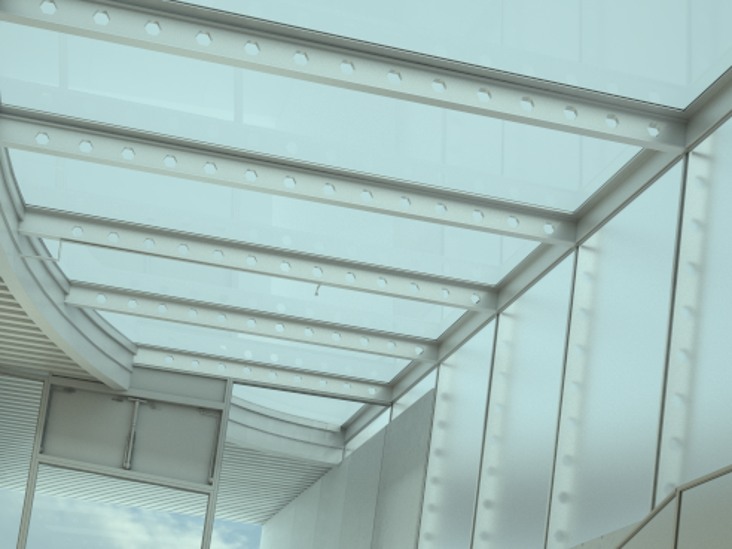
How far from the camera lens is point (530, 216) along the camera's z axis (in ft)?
34.6

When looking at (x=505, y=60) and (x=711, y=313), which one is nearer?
(x=711, y=313)

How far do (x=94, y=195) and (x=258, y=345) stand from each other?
3807mm

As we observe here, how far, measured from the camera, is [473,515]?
37.2 feet

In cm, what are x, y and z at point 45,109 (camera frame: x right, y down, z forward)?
(-226, -110, 958)

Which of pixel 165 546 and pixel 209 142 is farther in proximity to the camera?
pixel 165 546

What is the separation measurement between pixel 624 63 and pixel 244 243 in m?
4.16

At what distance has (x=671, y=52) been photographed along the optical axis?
27.5 feet

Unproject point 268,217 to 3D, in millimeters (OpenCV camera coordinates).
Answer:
(-810, -430, 11048)

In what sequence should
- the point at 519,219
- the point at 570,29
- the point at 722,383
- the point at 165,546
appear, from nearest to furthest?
the point at 722,383
the point at 570,29
the point at 519,219
the point at 165,546

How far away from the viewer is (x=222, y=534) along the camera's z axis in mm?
14074

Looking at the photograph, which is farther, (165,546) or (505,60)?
(165,546)

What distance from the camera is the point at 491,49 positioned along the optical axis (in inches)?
334

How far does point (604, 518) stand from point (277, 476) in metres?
6.43

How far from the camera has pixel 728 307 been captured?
784 cm

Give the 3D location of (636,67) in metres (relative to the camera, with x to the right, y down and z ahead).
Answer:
(1.68, -1.21, 8.56)

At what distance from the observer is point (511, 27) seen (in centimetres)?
824

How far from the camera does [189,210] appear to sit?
434 inches

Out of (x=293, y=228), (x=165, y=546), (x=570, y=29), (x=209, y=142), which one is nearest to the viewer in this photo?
(x=570, y=29)

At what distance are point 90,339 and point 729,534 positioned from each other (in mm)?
10271

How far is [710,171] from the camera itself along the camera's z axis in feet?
28.2

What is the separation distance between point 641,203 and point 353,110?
7.05 ft

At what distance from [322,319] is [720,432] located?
6.36m
